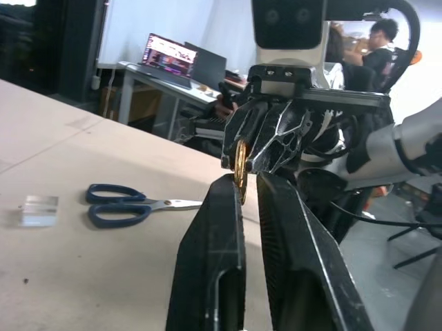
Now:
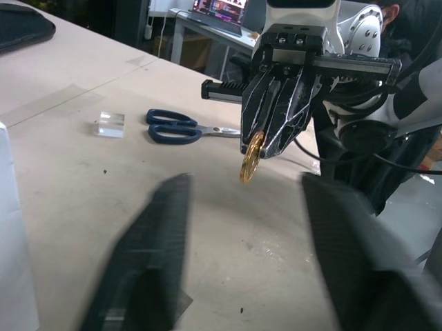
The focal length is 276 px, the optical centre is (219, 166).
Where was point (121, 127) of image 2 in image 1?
[52, 213]
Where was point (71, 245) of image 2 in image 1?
out of view
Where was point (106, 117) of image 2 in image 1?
[34, 201]
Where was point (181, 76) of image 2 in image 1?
[128, 138]
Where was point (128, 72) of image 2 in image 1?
[68, 138]
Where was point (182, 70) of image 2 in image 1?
[131, 131]
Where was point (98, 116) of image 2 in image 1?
[23, 201]
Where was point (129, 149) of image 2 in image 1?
[62, 241]
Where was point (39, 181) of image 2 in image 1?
out of view
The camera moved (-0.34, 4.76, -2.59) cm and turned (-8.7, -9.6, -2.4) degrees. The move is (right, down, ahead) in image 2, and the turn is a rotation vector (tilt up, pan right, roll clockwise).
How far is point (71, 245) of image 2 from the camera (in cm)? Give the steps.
Match in image 1: out of view, so can't triangulate
Depth by eye ≈ 21.5 cm
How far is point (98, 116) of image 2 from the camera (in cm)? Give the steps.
Match in image 1: (23, 201)
Lens distortion: small
Without the rotation = (23, 201) rotated by (8.7, 9.6, 2.4) degrees = (86, 151)
Shift in y = 151 - 116 = 35 px
Pixels from centre = 151 - 166 = -15 px
Depth = (focal length * move down - pixels from centre * move ahead) / shift = (276 * 4.76 - (-15) * (-2.59)) / 35 = (1313.76 - 38.85) / 35 = 1274.91 / 35 = 36.4 cm
